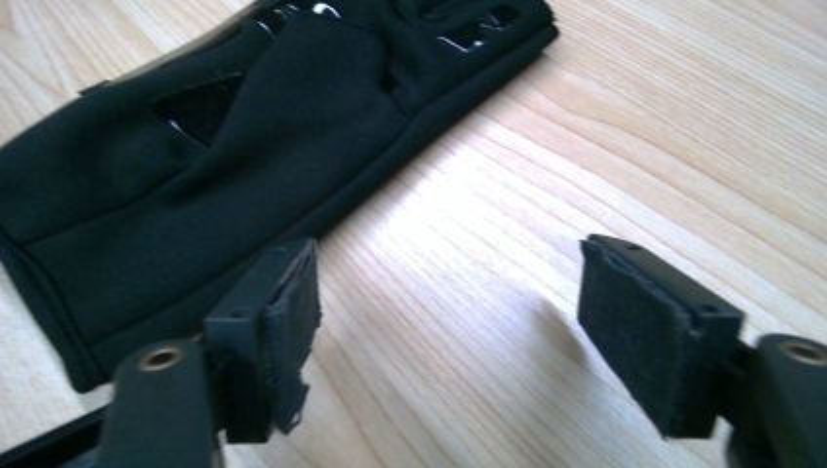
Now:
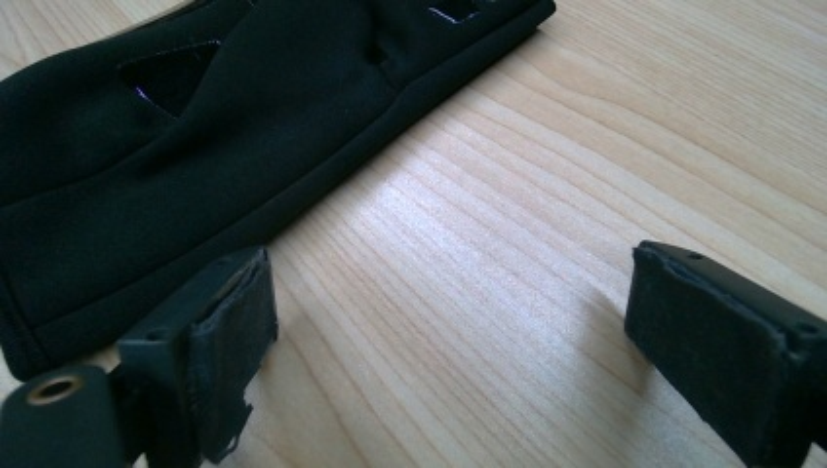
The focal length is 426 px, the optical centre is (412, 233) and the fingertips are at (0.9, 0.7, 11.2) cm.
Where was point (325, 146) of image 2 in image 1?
[342, 172]
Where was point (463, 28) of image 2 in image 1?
[471, 56]
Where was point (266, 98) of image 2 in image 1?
[288, 128]
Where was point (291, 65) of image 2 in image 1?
[310, 95]
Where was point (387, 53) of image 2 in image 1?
[399, 81]
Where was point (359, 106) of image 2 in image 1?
[374, 134]
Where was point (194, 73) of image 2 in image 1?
[220, 104]
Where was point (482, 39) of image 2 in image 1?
[489, 66]
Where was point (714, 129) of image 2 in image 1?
[710, 152]
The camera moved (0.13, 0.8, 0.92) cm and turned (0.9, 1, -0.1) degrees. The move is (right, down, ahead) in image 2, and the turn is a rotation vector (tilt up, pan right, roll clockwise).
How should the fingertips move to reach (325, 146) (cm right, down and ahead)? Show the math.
Match in image 1: (342, 172)
Lens distortion: small
With the camera's turn undone = (342, 172) rotated by (-0.9, -1, 0.1) degrees = (335, 179)
Disparity in y = 179 - 146 = 33 px
Pixels from centre = 179 - 233 = -54 px
Depth = (focal length * move down - pixels from centre * move ahead) / disparity = (426 * 0.8 - (-54) * 0.92) / 33 = (340.8 - (-49.68)) / 33 = 390.48 / 33 = 11.8 cm
Right of the camera = (x - centre x) * depth / focal length = (325 - 412) * 11.8 / 426 = -2.4 cm
Down from the camera = (y - centre y) * depth / focal length = (146 - 233) * 11.8 / 426 = -2.4 cm
From the fingertips = (right, down, depth) - fingertips = (-2.4, -2.4, 11.8) - (0.9, 0.7, 11.2) = (-3.3, -3.1, 0.6) cm
Between the fingers? no
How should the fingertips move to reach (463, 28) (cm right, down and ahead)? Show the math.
Match in image 1: (471, 56)
Lens distortion: small
With the camera's turn undone = (471, 56) rotated by (-0.9, -1, 0.1) degrees = (463, 64)
Disparity in y = 64 - 28 = 36 px
Pixels from centre = 64 - 233 = -169 px
Depth = (focal length * move down - pixels from centre * move ahead) / disparity = (426 * 0.8 - (-169) * 0.92) / 36 = (340.8 - (-155.48)) / 36 = 496.28 / 36 = 13.8 cm
Right of the camera = (x - centre x) * depth / focal length = (463 - 412) * 13.8 / 426 = 1.7 cm
Down from the camera = (y - centre y) * depth / focal length = (28 - 233) * 13.8 / 426 = -6.6 cm
From the fingertips = (right, down, depth) - fingertips = (1.7, -6.6, 13.8) - (0.9, 0.7, 11.2) = (0.8, -7.3, 2.6) cm
Between the fingers? no
